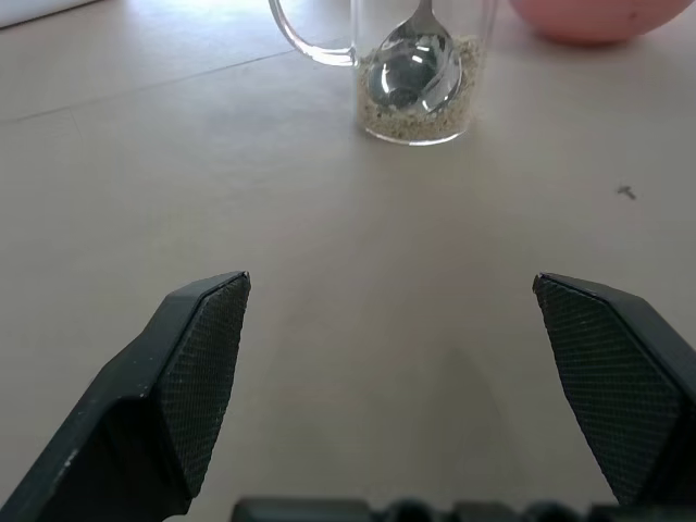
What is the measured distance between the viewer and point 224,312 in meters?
0.086

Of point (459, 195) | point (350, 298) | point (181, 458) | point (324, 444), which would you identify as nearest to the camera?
point (181, 458)

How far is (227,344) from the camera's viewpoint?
8.7 centimetres

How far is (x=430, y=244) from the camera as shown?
143mm

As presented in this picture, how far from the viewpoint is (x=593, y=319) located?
0.079 meters

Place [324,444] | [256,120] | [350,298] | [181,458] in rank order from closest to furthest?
[181,458] → [324,444] → [350,298] → [256,120]

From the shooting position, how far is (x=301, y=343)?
0.368 feet

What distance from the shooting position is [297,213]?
158mm

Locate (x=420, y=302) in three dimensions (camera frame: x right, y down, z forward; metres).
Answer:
(0.020, 0.012, 0.125)

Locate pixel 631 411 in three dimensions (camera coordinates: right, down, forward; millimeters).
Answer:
(45, 25, 67)

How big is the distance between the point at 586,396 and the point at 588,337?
0.45 inches

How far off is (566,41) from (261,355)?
0.848 ft

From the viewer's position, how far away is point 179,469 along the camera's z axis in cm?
6.4

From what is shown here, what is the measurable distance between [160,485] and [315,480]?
3.5 cm

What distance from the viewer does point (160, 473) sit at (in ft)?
0.207

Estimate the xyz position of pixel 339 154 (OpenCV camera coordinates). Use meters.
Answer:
(-0.006, -0.047, 0.181)

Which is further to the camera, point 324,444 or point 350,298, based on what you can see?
point 350,298

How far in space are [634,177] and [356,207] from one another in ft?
0.361

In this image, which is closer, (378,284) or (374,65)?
(378,284)

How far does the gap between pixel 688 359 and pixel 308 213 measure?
0.400ft

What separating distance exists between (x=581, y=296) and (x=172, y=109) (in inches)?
8.32

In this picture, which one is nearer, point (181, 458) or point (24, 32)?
point (181, 458)

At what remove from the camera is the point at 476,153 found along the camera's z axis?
0.177 metres
